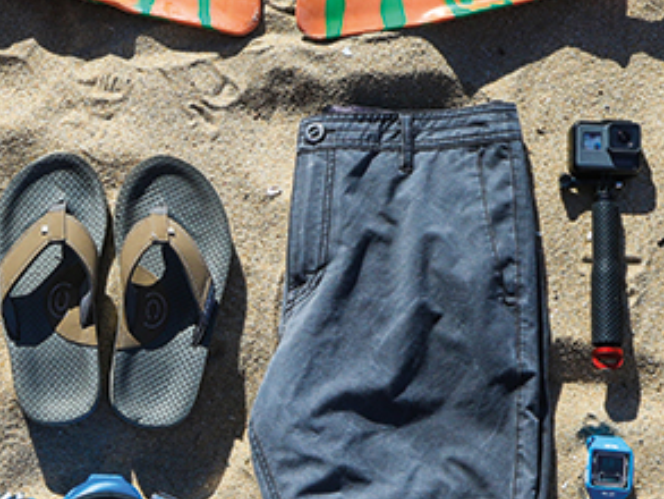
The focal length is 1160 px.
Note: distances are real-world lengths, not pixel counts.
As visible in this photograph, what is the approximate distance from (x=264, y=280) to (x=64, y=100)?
2.45 feet

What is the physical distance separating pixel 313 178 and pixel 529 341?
0.72m

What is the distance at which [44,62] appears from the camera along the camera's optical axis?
316 cm

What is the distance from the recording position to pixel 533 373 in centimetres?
323

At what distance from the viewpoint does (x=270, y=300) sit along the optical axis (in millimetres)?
3235

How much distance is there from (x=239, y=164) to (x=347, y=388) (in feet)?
2.23

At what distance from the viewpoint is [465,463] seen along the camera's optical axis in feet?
10.5

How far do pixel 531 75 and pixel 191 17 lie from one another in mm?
962

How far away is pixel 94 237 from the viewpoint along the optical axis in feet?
10.1

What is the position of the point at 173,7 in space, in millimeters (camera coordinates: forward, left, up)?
(3216, 443, 677)

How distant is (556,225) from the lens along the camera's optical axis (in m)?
3.36

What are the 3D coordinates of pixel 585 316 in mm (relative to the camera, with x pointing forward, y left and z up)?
(3335, -670, -181)

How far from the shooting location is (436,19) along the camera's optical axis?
332cm

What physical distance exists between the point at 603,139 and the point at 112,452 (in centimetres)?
157

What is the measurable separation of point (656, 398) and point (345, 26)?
131 centimetres

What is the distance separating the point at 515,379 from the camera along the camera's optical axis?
323cm

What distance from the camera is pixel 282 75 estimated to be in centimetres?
325

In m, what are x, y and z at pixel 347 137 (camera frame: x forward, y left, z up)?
(3.21, -0.04, 0.30)
